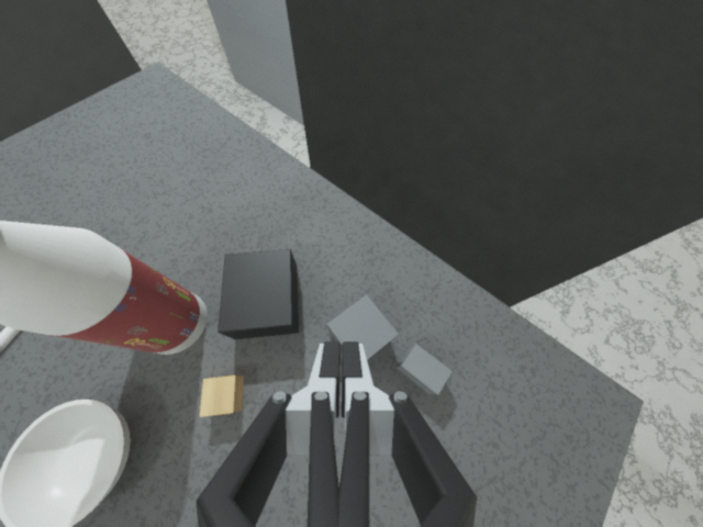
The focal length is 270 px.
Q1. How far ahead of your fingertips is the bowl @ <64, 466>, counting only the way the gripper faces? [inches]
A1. 1.9in.

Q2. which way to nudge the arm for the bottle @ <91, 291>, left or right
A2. Left.

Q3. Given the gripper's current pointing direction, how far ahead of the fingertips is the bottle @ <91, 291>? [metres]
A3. 0.009m.

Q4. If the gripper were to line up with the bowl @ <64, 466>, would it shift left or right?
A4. Left.

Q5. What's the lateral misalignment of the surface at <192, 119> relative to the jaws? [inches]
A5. 8.1in left.

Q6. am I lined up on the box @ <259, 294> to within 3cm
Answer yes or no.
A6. No.

